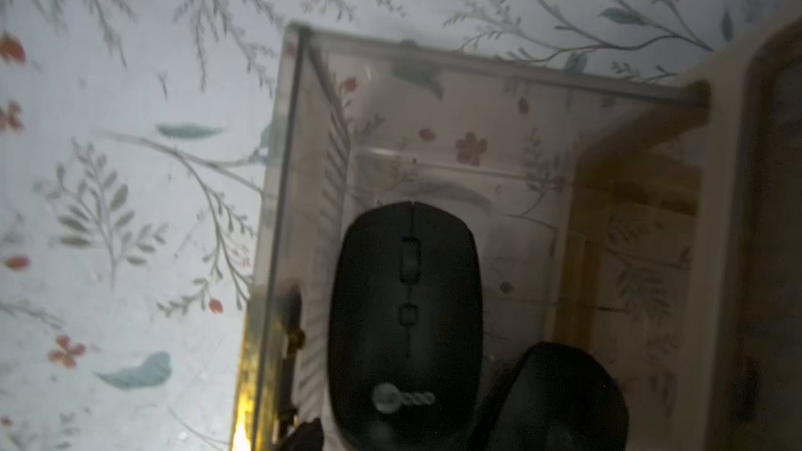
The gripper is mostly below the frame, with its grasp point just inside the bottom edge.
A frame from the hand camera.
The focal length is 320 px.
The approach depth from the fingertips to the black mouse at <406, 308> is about 3 centimetres.
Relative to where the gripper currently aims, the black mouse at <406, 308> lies 1 centimetre left and 2 centimetres up.
